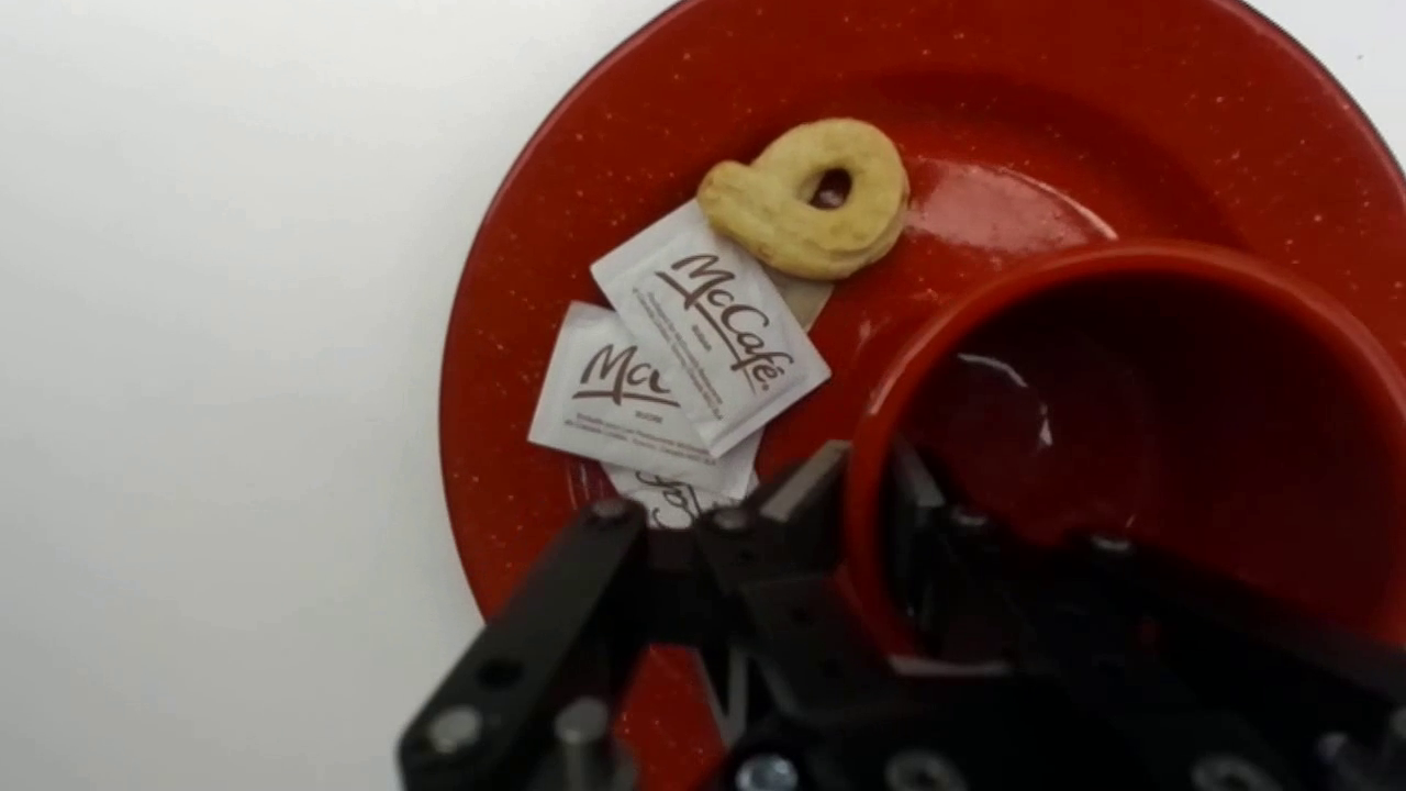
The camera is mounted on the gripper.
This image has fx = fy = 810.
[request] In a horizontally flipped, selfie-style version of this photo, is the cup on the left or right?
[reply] left
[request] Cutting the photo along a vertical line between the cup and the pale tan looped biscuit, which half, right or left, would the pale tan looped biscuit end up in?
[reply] left
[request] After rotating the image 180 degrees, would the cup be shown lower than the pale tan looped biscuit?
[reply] no
